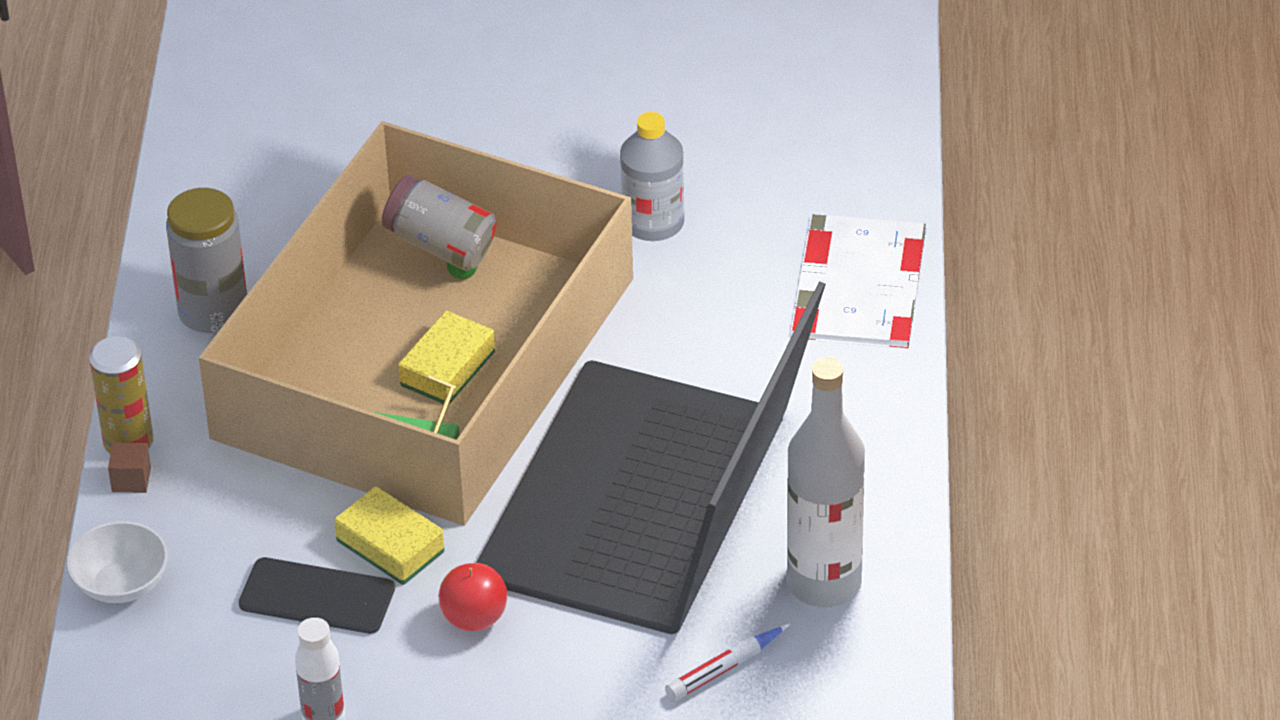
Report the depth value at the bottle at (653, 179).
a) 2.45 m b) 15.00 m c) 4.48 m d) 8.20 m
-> c
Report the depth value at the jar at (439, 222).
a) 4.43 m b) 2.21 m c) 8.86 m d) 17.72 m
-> a
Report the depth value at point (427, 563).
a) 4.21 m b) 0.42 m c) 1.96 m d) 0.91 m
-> a
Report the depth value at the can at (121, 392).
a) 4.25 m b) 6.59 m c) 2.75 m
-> a
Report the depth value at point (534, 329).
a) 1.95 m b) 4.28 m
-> b
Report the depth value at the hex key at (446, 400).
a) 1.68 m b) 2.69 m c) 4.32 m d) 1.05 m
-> c
